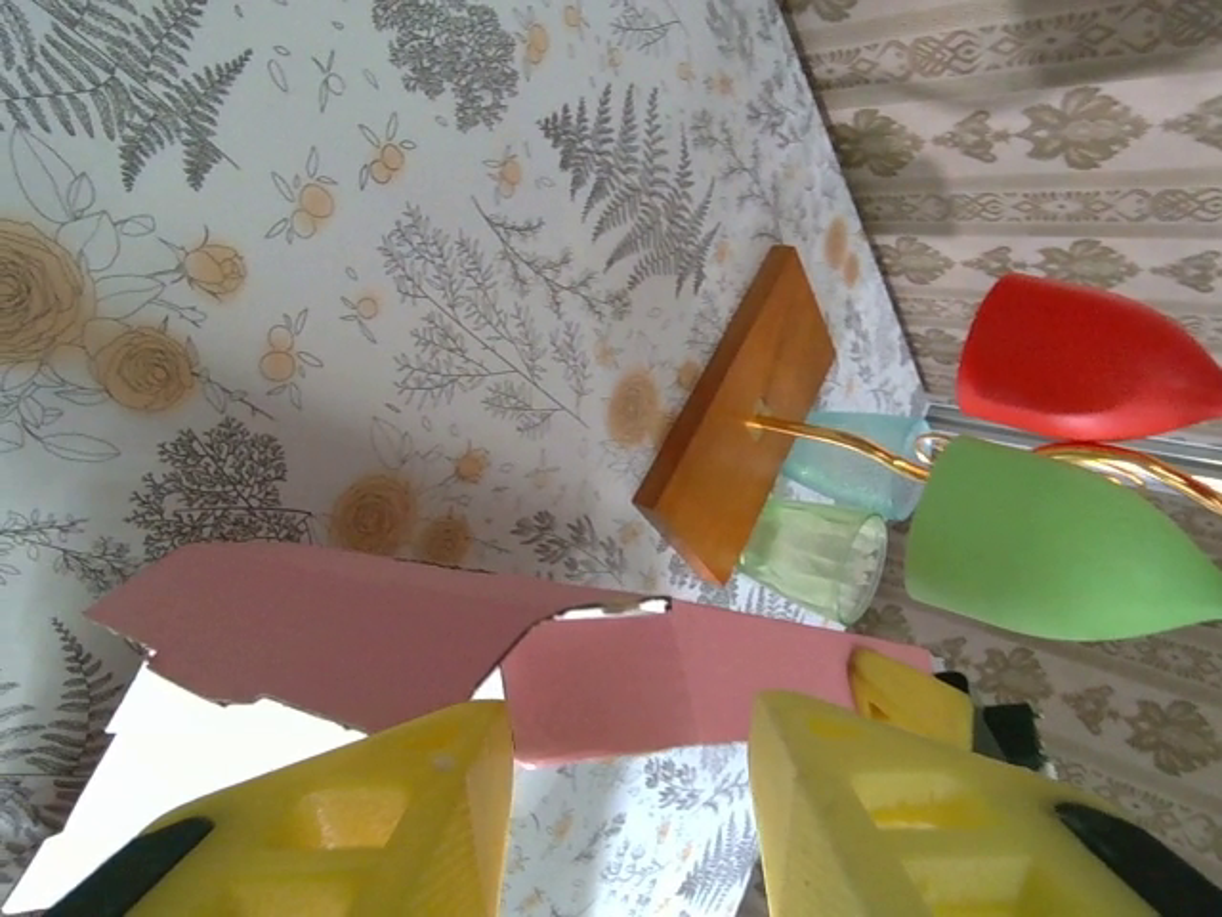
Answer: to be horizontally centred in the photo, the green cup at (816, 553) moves left.
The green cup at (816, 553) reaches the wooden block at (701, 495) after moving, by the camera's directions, 8.3 cm to the left, 4.1 cm up and 3.3 cm back.
